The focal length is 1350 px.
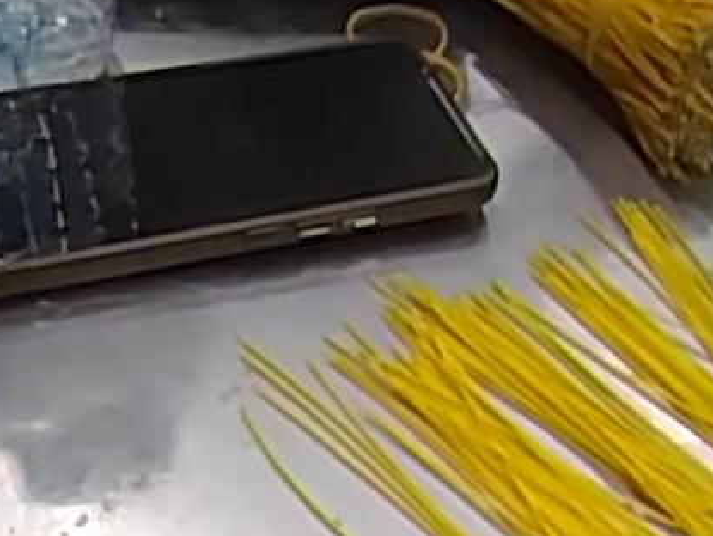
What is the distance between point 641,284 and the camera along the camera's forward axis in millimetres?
378

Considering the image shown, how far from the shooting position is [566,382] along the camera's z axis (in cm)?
34.9

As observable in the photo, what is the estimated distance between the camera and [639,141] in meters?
0.43

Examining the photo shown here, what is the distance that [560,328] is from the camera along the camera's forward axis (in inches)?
14.33

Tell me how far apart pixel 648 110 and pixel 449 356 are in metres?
0.12

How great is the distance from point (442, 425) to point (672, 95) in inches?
5.31

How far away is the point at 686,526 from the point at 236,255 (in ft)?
0.45

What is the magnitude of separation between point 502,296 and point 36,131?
6.27 inches

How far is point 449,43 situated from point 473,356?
0.16 m

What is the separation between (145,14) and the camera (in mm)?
472

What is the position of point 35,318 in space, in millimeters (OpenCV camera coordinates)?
(-85, 14, 357)

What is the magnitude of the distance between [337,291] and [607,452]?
0.09 m

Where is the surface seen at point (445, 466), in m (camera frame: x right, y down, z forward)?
(0.022, 0.048, 0.324)

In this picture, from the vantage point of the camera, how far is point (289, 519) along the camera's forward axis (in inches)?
12.19

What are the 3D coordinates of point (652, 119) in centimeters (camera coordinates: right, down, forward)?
(8.9, -4.4, 41.6)

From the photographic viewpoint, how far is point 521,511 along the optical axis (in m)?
0.32

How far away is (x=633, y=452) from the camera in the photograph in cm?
33.5

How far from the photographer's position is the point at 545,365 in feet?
1.15
